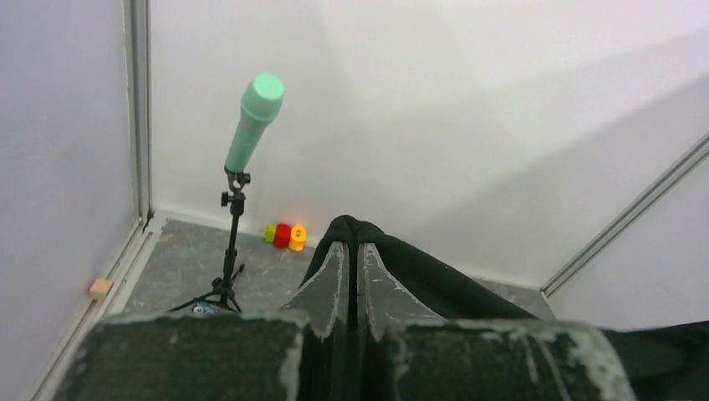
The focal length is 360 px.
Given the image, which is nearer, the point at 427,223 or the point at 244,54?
the point at 244,54

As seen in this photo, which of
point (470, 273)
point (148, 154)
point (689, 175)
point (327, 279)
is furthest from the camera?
point (470, 273)

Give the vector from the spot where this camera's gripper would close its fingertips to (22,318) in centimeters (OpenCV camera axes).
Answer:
(-47.3, 14.6, 35.4)

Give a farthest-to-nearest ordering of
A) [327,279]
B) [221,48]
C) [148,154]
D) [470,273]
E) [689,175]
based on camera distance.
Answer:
[470,273] → [689,175] → [148,154] → [221,48] → [327,279]

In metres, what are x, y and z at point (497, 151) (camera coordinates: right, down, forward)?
(0.315, -0.115, 0.826)

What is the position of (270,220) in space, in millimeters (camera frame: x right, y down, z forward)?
(-230, 47, 925)

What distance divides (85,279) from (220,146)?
356 mm

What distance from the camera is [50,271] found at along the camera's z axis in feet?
1.791

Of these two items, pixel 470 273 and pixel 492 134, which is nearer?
pixel 492 134

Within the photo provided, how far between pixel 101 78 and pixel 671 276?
3.996 ft

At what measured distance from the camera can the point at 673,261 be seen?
2.733 ft

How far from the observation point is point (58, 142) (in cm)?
48.8

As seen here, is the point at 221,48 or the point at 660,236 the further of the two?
the point at 660,236

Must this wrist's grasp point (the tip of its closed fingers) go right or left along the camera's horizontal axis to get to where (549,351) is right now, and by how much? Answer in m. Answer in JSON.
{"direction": "right", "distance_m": 0.018}

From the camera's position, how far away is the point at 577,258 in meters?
1.057

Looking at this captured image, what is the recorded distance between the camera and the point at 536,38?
0.676 meters

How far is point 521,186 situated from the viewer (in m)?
0.891

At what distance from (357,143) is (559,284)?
2.612 feet

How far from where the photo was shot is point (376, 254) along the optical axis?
0.405 feet

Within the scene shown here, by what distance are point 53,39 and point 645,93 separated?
1021 millimetres

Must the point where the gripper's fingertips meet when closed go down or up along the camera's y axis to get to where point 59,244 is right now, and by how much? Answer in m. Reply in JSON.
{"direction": "down", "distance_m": 0.048}

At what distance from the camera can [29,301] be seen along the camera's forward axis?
512 mm

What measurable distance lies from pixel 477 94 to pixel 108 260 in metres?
0.841

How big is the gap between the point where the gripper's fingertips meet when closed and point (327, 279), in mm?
51

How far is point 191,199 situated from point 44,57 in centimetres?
48.1

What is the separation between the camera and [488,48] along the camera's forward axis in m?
0.683

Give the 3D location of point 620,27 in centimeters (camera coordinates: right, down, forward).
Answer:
(48.8, -32.7, 66.9)
